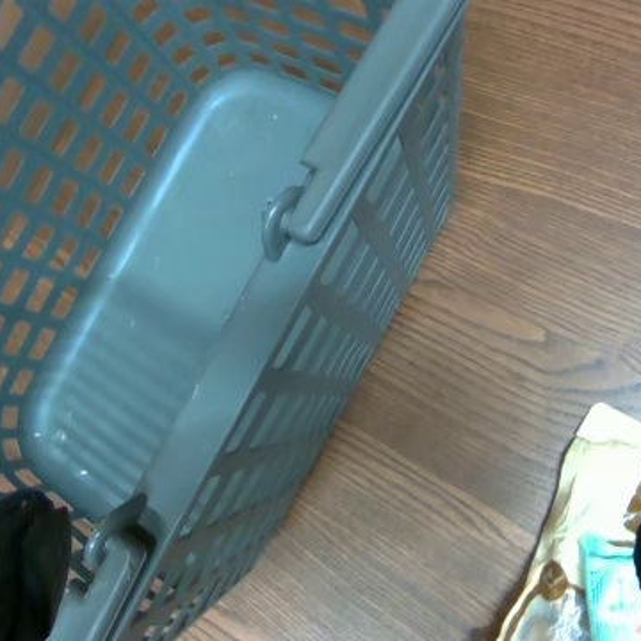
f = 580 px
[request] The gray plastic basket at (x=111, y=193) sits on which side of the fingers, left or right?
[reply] My answer: left.
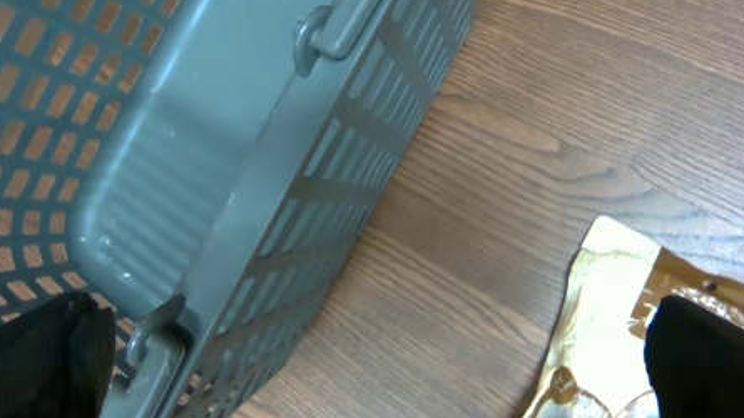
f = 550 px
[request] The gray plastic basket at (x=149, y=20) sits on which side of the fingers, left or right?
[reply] My answer: left.
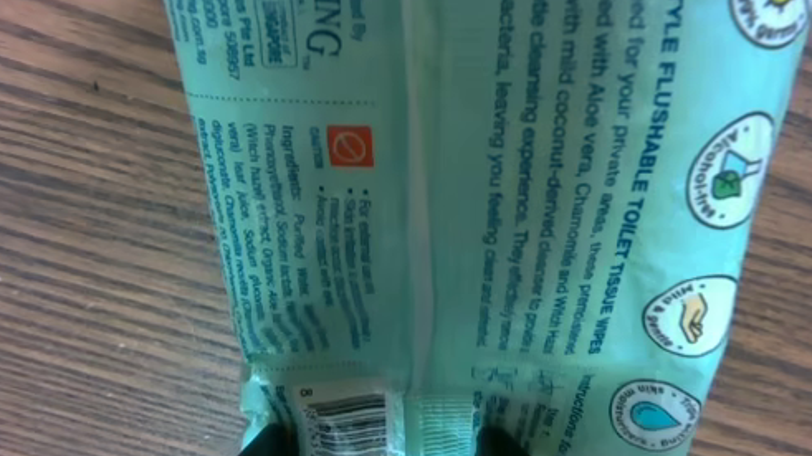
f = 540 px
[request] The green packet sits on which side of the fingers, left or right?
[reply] My answer: right.
